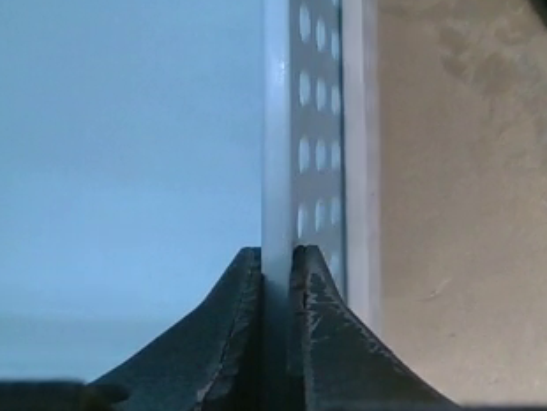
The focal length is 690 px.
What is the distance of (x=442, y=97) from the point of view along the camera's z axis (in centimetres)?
30.8

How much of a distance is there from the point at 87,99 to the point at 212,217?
0.062 metres

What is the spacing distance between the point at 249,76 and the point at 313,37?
75mm

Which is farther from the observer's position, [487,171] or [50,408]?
[487,171]

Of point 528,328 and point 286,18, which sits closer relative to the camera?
point 286,18

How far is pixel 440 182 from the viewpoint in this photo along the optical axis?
0.314 meters

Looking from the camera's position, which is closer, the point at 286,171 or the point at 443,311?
the point at 286,171

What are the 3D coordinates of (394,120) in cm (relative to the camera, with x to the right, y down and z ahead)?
(5.6, -3.9, 31.0)

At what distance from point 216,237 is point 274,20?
0.109 meters

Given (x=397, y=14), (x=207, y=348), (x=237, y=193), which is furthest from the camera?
(x=397, y=14)

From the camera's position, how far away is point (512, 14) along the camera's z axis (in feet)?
0.986

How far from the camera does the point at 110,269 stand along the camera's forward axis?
23.9cm

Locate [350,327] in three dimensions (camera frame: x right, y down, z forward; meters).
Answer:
(0.011, 0.017, 0.098)

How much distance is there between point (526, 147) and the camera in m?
0.310

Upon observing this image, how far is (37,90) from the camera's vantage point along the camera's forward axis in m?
0.245

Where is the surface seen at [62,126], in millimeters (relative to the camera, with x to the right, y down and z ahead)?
(-73, -28, 242)

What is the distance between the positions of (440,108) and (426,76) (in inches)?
0.63

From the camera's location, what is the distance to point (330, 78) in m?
0.160

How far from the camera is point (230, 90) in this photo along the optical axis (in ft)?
0.723

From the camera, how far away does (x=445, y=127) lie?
310 millimetres

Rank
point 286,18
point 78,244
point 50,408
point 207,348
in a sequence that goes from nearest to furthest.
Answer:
point 50,408 < point 207,348 < point 286,18 < point 78,244

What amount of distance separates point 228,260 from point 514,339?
0.169 metres

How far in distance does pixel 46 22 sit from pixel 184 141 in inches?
2.70
